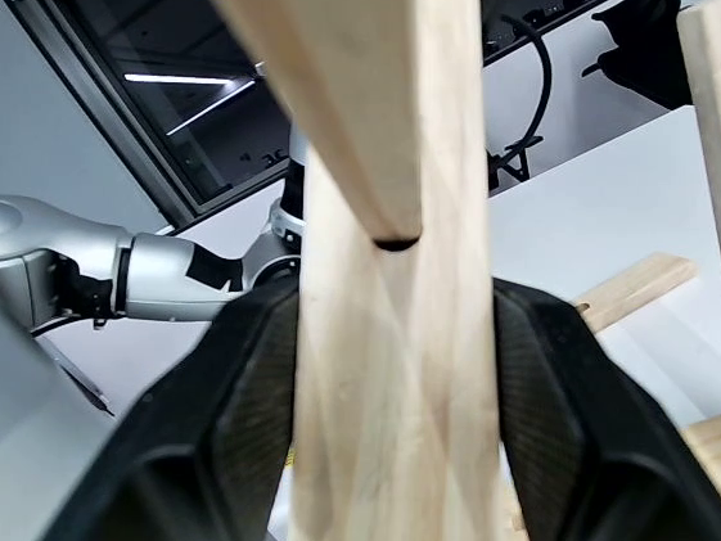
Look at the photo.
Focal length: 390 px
> Is point 666,381 further back in the scene than point 343,296?
Yes
> From the viewpoint of this shot, is point 491,517 under 3.1cm away?
No
> In this picture, how far from the camera is point 338,339 in centimeters? Number only.
8.3
> Judging from the image, how far is point 301,289 from point 643,261 in centimeters? Number only.
44.0
> What's the camera's distance to point 320,8 in centimeters? Number only.
3.5
> Estimate how far from the lens point 643,261 is. Measure in centimeters. Number only.
39.6
